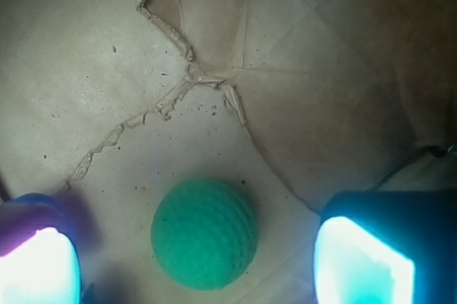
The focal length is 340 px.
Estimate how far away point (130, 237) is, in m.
0.149
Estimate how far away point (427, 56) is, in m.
0.120
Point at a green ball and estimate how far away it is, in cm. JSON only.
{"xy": [206, 233], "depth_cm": 11.3}
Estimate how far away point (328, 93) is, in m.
0.140
